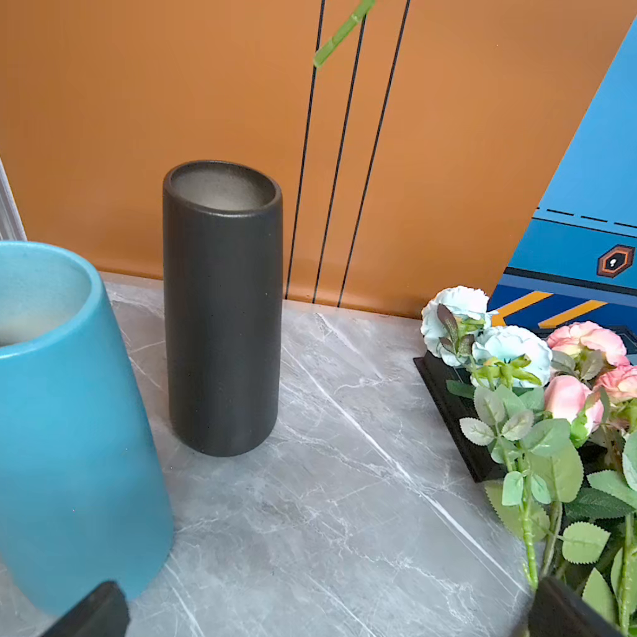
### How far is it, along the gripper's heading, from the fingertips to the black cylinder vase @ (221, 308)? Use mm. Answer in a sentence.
Moving straight along its axis, the tool tip reaches the level of the black cylinder vase @ (221, 308) after 190 millimetres.

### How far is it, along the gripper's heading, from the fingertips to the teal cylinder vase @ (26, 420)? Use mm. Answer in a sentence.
Moving straight along its axis, the tool tip reaches the level of the teal cylinder vase @ (26, 420) after 67 millimetres.

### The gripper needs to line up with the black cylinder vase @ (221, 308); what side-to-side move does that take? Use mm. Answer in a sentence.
The left/right displacement of the black cylinder vase @ (221, 308) relative to the tool tip is 70 millimetres to the left.

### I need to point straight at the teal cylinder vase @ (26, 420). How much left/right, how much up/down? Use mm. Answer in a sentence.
Lining the jaws up with the teal cylinder vase @ (26, 420) requires a translation of 113 millimetres to the left and 1 millimetre up.

